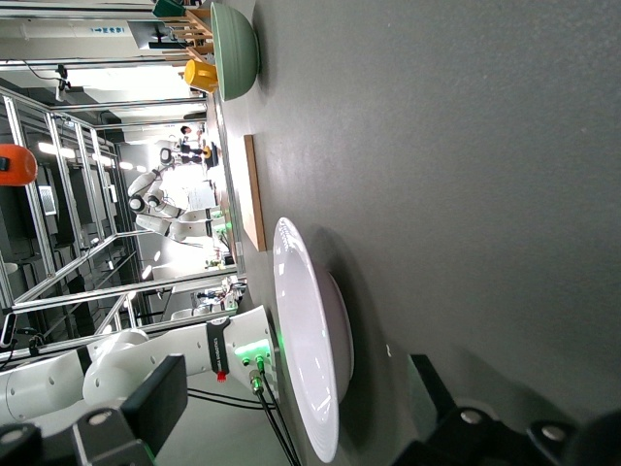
does the surface at x=342, y=120 sit further than 200 millimetres away from the lens yep
Distance from camera: which is greater, the surface at x=315, y=324 or the surface at x=271, y=349? surface at x=271, y=349
What's the distance to the surface at x=396, y=76 from the camera position, in millimetres? 186
How much farther away does the surface at x=542, y=332 sit than the surface at x=122, y=443, in millimetres? 29
what depth is the surface at x=146, y=344 at
I need it in millimetres. 819
